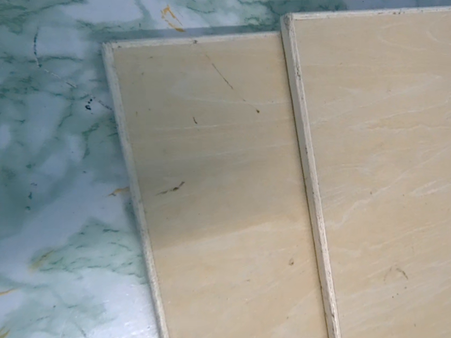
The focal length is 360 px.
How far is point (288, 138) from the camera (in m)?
0.18
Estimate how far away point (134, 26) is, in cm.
15.4
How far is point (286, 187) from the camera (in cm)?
18.3
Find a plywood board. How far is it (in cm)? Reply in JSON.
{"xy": [200, 94], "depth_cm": 16.0}
